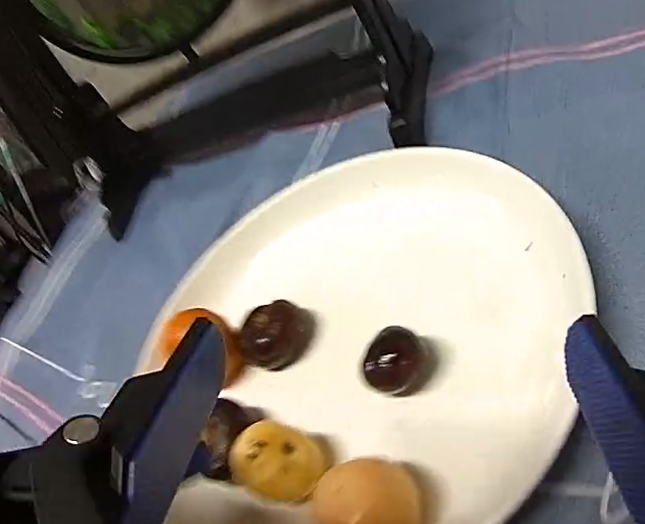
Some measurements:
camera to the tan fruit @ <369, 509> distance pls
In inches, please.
approximately 6.8 inches
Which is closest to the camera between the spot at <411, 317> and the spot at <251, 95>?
the spot at <411, 317>
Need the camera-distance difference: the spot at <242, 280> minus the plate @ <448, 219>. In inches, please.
approximately 2.5 inches
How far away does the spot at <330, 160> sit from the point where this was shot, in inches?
approximately 15.9 inches
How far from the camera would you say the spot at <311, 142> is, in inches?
approximately 17.2 inches
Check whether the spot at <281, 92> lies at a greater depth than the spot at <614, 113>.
yes
